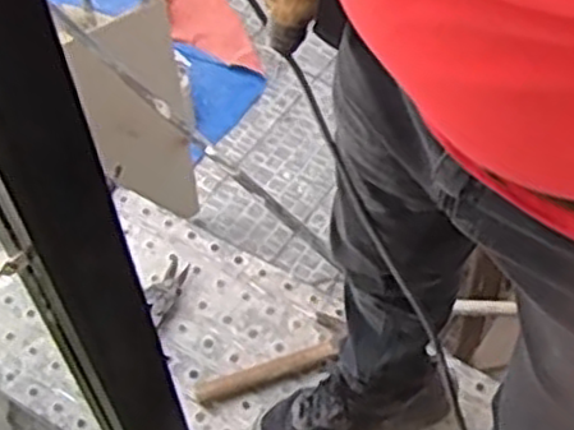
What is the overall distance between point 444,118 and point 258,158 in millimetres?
2612

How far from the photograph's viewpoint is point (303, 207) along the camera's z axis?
2837 mm

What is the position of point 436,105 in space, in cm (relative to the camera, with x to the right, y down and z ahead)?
(6.4, -4.7, 38.0)

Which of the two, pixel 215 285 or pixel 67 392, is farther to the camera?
pixel 215 285

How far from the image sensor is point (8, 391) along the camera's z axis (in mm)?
1419

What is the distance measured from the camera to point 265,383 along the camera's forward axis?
4.501 feet

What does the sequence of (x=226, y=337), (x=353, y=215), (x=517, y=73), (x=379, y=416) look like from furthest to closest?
(x=226, y=337), (x=379, y=416), (x=353, y=215), (x=517, y=73)

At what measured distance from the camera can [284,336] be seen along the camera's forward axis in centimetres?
142.0

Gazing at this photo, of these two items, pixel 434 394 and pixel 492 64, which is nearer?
pixel 492 64

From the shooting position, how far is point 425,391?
1298mm

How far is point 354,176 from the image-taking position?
30.27 inches

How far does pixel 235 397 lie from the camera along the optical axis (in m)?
1.36

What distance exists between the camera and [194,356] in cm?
141.2

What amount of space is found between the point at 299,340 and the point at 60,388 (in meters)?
0.38

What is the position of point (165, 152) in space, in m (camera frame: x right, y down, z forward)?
(-0.340, -0.175, 2.479)

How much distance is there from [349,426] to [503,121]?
0.99 m

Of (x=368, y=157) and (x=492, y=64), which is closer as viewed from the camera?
(x=492, y=64)

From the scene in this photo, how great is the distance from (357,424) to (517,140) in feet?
3.19

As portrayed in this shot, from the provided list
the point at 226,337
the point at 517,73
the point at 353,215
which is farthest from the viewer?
the point at 226,337

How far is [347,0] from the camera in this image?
1.254 ft

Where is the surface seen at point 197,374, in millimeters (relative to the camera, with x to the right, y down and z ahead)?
(-142, 254, 1386)

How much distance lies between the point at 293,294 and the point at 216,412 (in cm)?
24.9

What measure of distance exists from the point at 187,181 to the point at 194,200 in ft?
0.35
